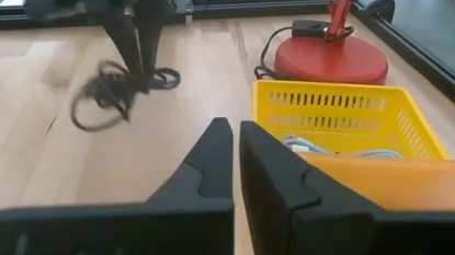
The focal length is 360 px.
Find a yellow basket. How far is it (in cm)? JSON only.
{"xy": [353, 118], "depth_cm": 37.5}
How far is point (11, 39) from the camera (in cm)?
60.0
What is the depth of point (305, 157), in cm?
28.0
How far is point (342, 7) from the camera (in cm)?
45.5
